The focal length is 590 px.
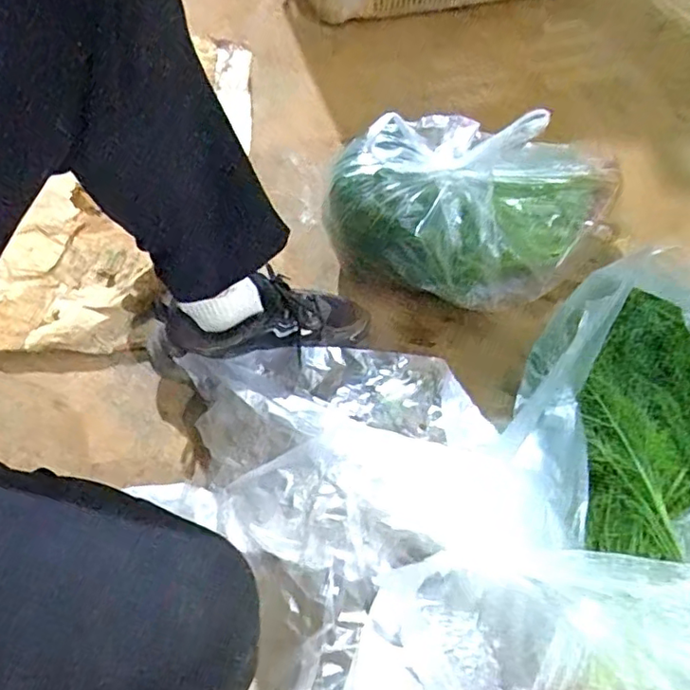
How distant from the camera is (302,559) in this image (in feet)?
1.79

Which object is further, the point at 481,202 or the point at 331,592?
the point at 481,202

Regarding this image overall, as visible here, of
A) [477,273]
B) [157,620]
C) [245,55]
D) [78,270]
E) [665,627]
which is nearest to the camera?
[157,620]

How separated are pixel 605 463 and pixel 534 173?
34.7 cm

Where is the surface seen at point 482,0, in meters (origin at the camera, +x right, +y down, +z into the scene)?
(0.281, -0.703, 1.209)

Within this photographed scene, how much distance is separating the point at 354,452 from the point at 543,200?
1.277 feet

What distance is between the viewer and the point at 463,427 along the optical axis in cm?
62.2

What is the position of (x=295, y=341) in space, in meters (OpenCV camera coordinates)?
(-0.055, -0.004, 0.653)

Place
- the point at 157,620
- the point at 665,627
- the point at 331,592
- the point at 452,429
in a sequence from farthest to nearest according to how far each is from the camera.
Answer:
the point at 452,429
the point at 331,592
the point at 665,627
the point at 157,620

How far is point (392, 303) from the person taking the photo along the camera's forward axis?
2.405 feet

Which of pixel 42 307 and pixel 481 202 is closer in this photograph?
pixel 481 202

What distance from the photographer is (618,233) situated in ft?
2.54

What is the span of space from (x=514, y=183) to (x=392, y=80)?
0.47m

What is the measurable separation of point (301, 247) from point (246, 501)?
0.40 m

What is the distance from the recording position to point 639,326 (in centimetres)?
59.1

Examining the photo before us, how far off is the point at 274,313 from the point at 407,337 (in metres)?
0.20

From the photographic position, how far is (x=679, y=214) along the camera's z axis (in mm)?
909

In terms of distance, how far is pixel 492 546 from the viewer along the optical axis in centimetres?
50.9

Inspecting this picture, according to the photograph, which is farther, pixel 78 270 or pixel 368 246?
pixel 78 270

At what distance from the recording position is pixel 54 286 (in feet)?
2.49

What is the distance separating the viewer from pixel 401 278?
2.239ft

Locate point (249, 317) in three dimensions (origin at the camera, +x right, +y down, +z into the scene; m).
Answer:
(-0.099, -0.029, 0.618)

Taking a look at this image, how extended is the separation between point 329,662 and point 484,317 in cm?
42.3
